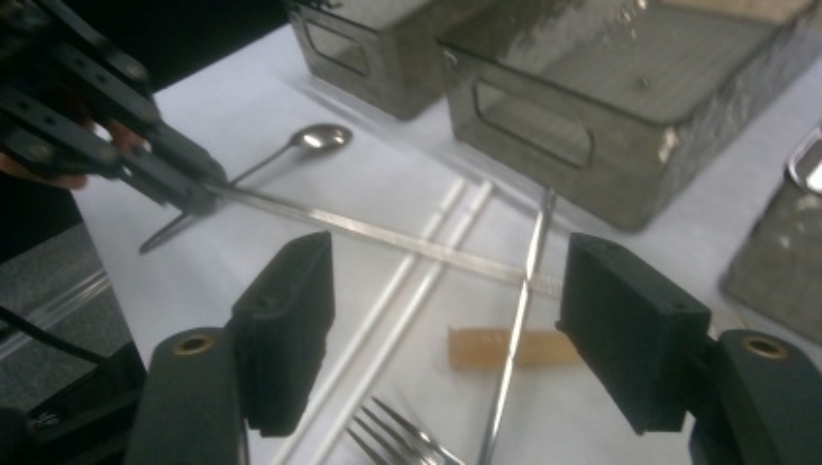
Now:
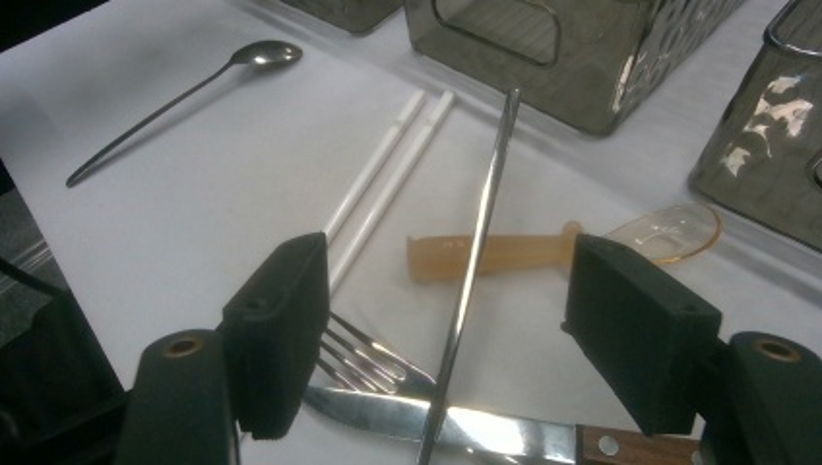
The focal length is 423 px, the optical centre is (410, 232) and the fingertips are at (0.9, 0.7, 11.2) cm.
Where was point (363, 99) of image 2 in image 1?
[407, 184]
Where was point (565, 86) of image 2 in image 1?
[597, 184]
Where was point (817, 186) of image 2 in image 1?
out of view
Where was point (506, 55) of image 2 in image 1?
[543, 154]
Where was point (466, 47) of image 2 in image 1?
[503, 140]
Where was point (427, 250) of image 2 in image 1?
[467, 342]
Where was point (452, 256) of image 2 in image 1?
[491, 349]
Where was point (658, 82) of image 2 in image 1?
[687, 181]
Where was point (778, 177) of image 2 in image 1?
[807, 290]
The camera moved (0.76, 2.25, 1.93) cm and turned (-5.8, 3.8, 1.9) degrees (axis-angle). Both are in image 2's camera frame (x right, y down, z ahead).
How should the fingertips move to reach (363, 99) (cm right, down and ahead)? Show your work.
Same point in image 1: (407, 184)
Lens distortion: small
Corrected for the turn = (407, 184) rotated by (5.8, -3.8, -1.9) degrees = (376, 140)
Parallax in y = 140 - 99 = 41 px
Pixels from centre = 140 - 232 = -92 px
Depth = (focal length · move down - pixels from centre · move ahead) / parallax = (423 · 2.25 - (-92) · 1.93) / 41 = (951.75 - (-177.56)) / 41 = 1129.31 / 41 = 27.5 cm
Right of the camera = (x - centre x) · depth / focal length = (363 - 410) · 27.5 / 423 = -3.1 cm
Down from the camera = (y - centre y) · depth / focal length = (99 - 232) · 27.5 / 423 = -8.6 cm
Offset = (right, down, depth) - fingertips = (-3.1, -8.6, 27.5) - (0.9, 0.7, 11.2) = (-4.0, -9.3, 16.3) cm
Would closing now pinch that exact spot? no
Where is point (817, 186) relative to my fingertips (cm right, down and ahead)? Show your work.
Same point in image 1: out of view, so can't triangulate
Estimated depth ≈ 15.3 cm
Right of the camera = (x - centre x) · depth / focal length = (817 - 410) · 15.3 / 423 = 14.7 cm
Down from the camera = (y - centre y) · depth / focal length = (186 - 232) · 15.3 / 423 = -1.7 cm
Offset = (right, down, depth) - fingertips = (14.7, -1.7, 15.3) - (0.9, 0.7, 11.2) = (13.8, -2.4, 4.1) cm
Would closing now pinch that exact spot? no
